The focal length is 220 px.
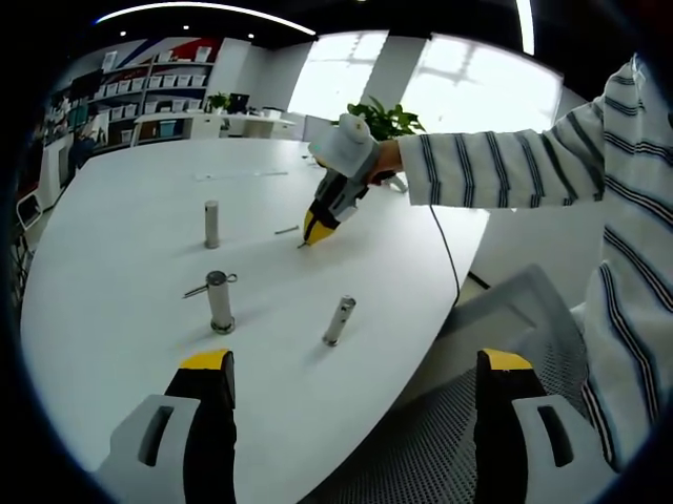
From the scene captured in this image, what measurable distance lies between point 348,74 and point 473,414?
3938 mm

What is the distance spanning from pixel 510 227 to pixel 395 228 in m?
2.034

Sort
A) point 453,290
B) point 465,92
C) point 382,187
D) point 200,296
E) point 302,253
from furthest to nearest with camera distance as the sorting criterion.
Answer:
point 465,92, point 382,187, point 453,290, point 302,253, point 200,296

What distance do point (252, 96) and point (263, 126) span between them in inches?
106.21

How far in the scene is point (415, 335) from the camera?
267 mm

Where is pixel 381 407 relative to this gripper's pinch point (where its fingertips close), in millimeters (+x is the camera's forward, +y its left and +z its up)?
(58, -25, -86)

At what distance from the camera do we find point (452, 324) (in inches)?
13.15

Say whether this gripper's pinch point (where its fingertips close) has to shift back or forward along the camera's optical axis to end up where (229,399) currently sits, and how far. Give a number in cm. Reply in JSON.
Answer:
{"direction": "back", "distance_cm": 4.5}

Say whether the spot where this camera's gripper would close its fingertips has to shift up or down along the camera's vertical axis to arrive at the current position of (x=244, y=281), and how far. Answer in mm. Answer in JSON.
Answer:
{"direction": "up", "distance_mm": 27}

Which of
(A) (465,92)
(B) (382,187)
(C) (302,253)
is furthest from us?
(A) (465,92)

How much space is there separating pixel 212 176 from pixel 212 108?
3.143 meters

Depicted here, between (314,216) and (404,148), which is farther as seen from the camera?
(314,216)

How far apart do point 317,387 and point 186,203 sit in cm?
39.4

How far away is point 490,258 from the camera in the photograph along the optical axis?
6.730ft

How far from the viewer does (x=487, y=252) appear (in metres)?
2.066

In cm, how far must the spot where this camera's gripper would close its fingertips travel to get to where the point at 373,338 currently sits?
13.6

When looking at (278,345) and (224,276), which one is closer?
(224,276)

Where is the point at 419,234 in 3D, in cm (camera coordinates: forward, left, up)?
(56.1, -17.8, 5.6)

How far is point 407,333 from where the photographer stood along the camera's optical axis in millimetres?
266

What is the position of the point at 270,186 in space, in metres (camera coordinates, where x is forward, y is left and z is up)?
(0.508, 0.200, 0.174)

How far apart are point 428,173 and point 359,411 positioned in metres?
0.283

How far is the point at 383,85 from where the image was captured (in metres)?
2.294

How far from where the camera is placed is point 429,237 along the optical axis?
1.880 feet

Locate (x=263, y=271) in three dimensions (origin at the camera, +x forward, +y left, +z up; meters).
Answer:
(0.272, 0.114, -0.020)

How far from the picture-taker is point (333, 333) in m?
0.208

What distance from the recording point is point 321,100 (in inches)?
121.99
